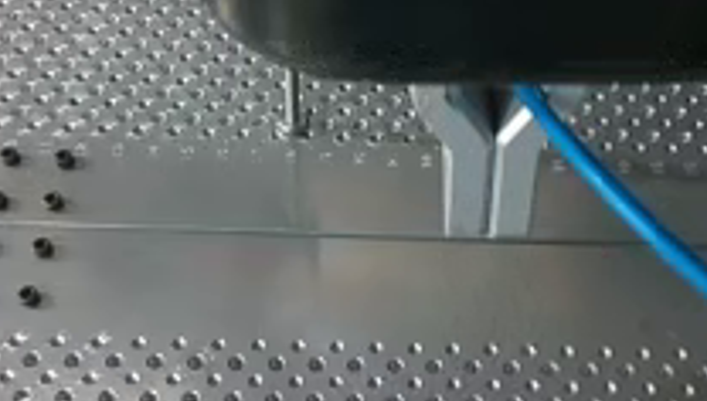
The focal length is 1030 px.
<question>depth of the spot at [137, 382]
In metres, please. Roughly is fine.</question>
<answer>around 0.52 metres</answer>
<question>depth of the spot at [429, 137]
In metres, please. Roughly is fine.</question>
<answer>around 0.62 metres</answer>
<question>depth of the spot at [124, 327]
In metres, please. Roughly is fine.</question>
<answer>around 0.54 metres</answer>
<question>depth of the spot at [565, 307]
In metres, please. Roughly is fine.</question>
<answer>around 0.55 metres</answer>
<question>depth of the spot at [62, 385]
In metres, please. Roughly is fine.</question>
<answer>around 0.52 metres</answer>
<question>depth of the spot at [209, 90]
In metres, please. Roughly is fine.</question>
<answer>around 0.64 metres</answer>
